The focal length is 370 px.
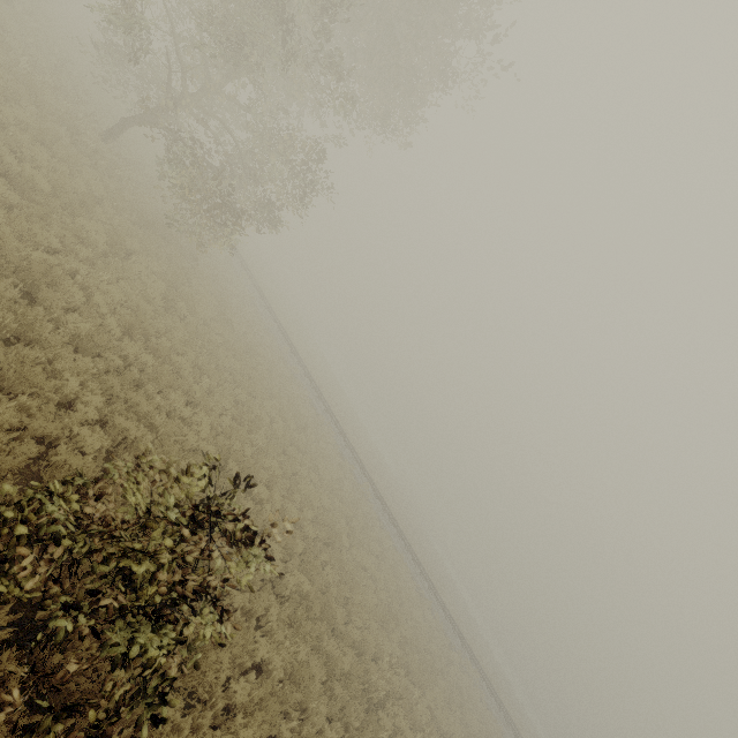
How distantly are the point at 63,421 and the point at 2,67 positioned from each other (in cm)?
1330

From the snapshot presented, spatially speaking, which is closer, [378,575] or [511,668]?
[378,575]

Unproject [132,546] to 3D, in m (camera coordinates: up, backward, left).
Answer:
(-1.73, -3.61, 2.32)

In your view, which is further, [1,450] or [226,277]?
[226,277]

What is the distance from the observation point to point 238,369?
1559cm

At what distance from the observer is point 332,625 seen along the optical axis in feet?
34.7

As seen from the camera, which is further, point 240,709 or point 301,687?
point 301,687

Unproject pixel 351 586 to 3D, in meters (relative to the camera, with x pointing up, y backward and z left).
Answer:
(-8.27, -14.04, 0.68)

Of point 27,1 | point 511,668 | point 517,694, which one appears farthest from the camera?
point 511,668

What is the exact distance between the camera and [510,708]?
32344 mm

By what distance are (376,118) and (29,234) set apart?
16196mm

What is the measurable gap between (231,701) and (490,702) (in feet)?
89.6

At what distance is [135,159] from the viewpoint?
18.8 m

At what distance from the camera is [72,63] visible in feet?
59.1

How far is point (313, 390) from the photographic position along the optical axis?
29.0 metres

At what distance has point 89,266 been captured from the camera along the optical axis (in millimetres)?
9898

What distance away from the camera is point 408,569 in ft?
82.2

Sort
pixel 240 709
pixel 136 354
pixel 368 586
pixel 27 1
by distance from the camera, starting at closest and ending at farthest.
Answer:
pixel 240 709, pixel 136 354, pixel 368 586, pixel 27 1

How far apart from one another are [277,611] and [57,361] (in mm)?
6598

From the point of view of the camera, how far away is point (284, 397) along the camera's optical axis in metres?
20.6

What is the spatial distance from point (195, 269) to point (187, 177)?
14.4 ft
